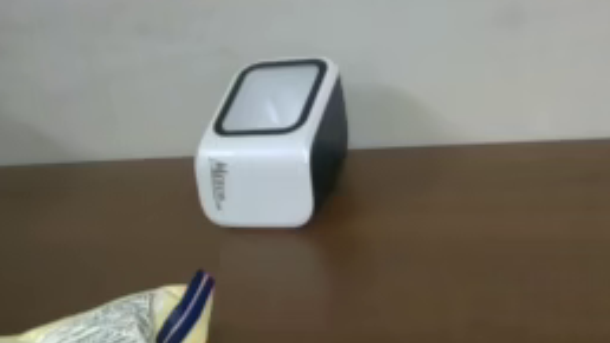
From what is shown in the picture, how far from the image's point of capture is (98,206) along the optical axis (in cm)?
66.5

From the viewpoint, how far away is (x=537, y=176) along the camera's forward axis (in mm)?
571

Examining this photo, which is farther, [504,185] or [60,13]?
[60,13]

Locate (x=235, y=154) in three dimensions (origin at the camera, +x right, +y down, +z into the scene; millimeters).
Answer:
(-49, -11, 554)

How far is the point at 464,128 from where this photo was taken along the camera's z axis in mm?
642

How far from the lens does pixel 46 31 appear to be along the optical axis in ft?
2.376

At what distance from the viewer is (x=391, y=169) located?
0.631 metres

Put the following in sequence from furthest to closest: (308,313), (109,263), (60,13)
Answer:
(60,13), (109,263), (308,313)

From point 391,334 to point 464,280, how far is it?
66 millimetres

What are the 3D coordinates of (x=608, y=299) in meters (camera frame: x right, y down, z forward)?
(0.169, 0.071, 0.417)

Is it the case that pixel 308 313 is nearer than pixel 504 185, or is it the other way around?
pixel 308 313

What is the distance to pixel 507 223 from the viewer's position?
1.690 ft

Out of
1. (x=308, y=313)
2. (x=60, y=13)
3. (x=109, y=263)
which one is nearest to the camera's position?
(x=308, y=313)

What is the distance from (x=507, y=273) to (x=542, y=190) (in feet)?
0.371

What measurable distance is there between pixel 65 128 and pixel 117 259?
0.245 meters

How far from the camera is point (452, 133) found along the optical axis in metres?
0.646

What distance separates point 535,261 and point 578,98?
19.2 centimetres

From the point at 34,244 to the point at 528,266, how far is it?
1.261 ft

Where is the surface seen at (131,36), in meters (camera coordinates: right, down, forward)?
(-0.153, -0.118, 0.700)

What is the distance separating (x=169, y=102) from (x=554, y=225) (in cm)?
37.4

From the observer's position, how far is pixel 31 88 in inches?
29.81

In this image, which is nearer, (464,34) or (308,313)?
(308,313)

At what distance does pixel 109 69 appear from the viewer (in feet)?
2.364
